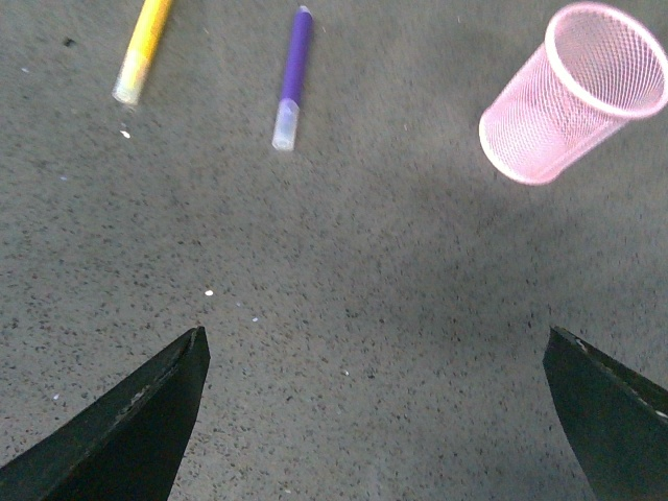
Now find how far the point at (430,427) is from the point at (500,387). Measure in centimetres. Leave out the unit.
5.7

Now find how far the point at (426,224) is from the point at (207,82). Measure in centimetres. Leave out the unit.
19.8

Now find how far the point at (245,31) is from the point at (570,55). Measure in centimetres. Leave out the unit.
25.3

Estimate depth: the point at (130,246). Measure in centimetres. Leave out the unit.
26.4

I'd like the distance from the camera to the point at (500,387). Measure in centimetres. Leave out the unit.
27.6

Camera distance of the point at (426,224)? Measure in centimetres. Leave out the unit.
30.8

